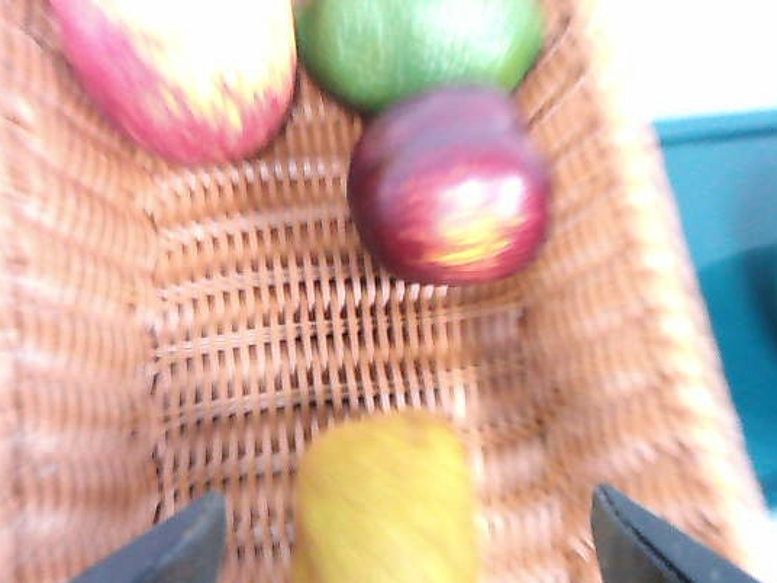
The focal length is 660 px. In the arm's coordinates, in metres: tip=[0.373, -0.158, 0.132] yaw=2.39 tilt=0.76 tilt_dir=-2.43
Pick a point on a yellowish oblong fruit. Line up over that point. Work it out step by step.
Yellowish oblong fruit: pixel (384, 543)
Where the gripper would land: (397, 537)
Gap right in the picture ~ -0.004 m
Gap up in the picture ~ -0.002 m
Picture right, in the arm's axes = (cos(yaw), sin(yaw)) = (cos(2.39), sin(2.39)) = (-0.731, 0.683)
Picture up, in the arm's axes = (-sin(yaw), cos(yaw)) = (-0.683, -0.731)
Move = gap right * picture right + gap up * picture up = -0.004 * (-0.731, 0.683) + (-0.002) * (-0.683, -0.731) = (0.004, -0.001) m
Target = tip + move = (0.373, -0.158) + (0.004, -0.001) = (0.377, -0.159) m
Length of the move = sqrt(0.004**2 + (-0.001)**2) = 0.004 m
Already lined up (within 0.02 m)? 0.004 < 0.02, so yes
